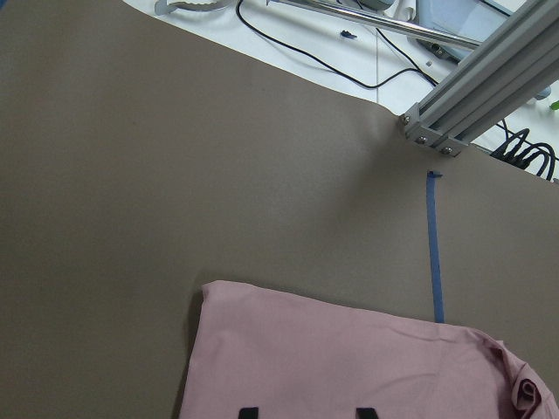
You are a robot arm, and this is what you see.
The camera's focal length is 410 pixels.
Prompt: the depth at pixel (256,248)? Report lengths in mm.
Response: Approximately 302 mm

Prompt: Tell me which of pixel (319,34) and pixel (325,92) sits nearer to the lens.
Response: Pixel (325,92)

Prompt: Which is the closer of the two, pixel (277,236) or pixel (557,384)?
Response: Pixel (277,236)

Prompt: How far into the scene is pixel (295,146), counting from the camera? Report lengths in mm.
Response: Approximately 359 mm

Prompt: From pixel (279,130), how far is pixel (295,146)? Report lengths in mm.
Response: Approximately 20 mm

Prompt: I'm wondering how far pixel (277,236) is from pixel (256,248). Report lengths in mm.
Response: Approximately 20 mm

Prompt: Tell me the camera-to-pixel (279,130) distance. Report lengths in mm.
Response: Approximately 359 mm

